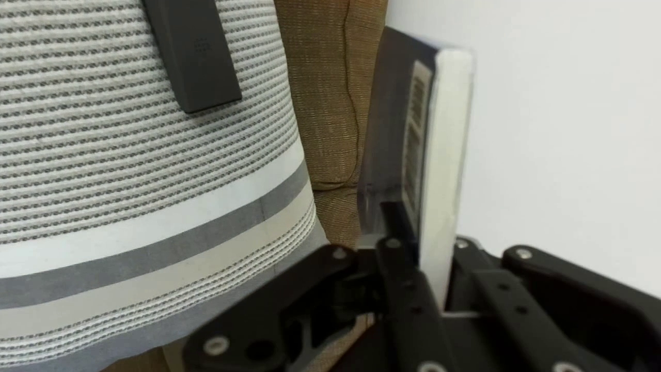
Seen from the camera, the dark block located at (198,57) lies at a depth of 9.8 inches.
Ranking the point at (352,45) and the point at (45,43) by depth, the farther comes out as the point at (352,45).
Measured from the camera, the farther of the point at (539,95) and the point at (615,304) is the point at (539,95).
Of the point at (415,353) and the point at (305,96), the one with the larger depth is the point at (305,96).
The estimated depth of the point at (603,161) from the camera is 22.1 inches.
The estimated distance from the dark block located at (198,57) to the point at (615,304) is 9.8 inches.
